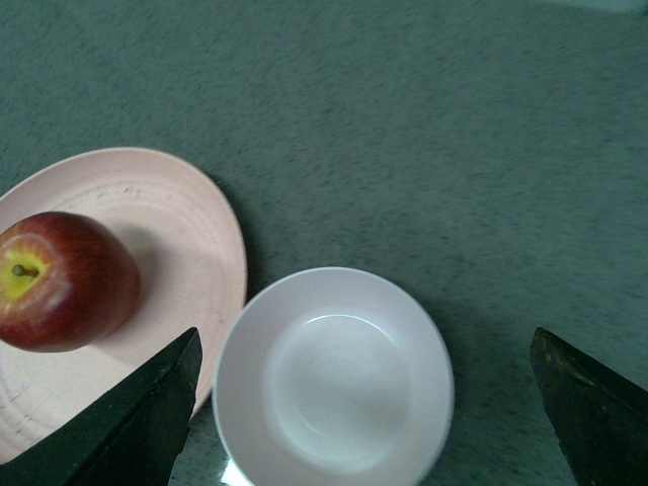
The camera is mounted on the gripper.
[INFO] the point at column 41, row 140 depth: 357 mm
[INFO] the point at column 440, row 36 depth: 338 mm
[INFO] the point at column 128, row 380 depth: 79 mm
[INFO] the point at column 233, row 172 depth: 315 mm
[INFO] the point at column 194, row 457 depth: 242 mm
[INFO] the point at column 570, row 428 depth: 86 mm
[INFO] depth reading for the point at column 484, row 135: 297 mm
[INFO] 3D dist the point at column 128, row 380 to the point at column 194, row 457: 195 mm
